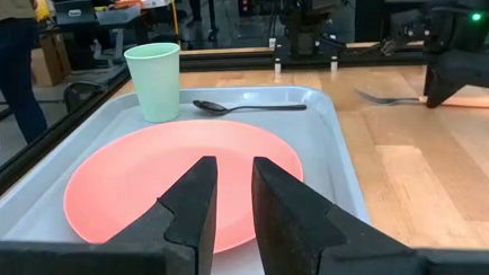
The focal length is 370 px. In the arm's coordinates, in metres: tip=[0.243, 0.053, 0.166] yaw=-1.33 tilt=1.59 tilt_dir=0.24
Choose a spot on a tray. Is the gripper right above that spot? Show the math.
Tray: pixel (25, 218)
Spot straight below the gripper: below the image
Error right in the image ≈ -0.205 m
Error up in the image ≈ 0.219 m
Image right, in the arm's axes = (cos(yaw), sin(yaw)) = (cos(-1.33), sin(-1.33)) = (0.238, -0.971)
Image up, in the arm's axes = (-sin(yaw), cos(yaw)) = (0.971, 0.238)
Move = error right · image right + error up · image up = -0.205 · (0.238, -0.971) + 0.219 · (0.971, 0.238) = (0.164, 0.251) m
Goal = tip + move = (0.243, 0.053) + (0.164, 0.251) = (0.407, 0.304) m
Length of the move = √(0.164² + 0.251²) = 0.300 m
Lined up (within 0.02 m)? 0.300 ≥ 0.02, so no
